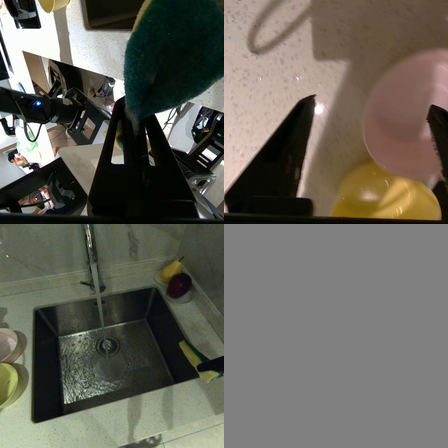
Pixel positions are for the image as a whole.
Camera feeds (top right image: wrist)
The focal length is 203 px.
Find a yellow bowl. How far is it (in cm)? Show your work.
Pixel: (383, 196)
Opposite edges: (339, 188), (432, 191)
Span in the image = sqrt((432 - 339)**2 + (191 - 188)**2) = 93 px
Actual span ~ 11.6 cm
Distance from the camera = focal length * actual span / span in the image = 203 * 11.6 / 93 = 25.3 cm
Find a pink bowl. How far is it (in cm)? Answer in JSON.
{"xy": [433, 93], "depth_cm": 21.6}
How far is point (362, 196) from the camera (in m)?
0.249
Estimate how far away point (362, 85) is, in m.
0.206
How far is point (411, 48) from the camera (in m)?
0.197
